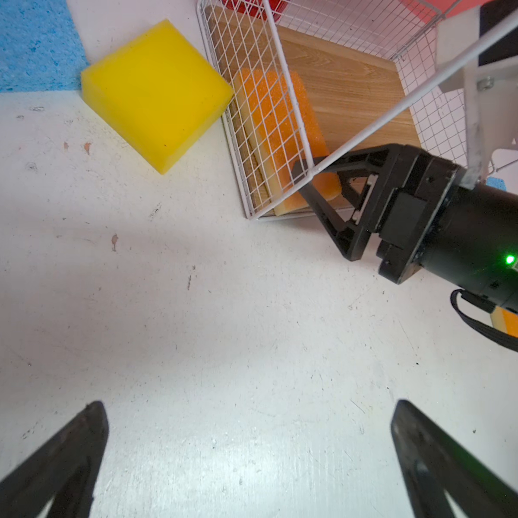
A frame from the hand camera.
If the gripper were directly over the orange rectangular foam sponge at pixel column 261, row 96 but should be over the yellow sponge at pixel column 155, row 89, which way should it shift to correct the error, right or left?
left

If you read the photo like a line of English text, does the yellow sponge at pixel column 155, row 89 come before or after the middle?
before

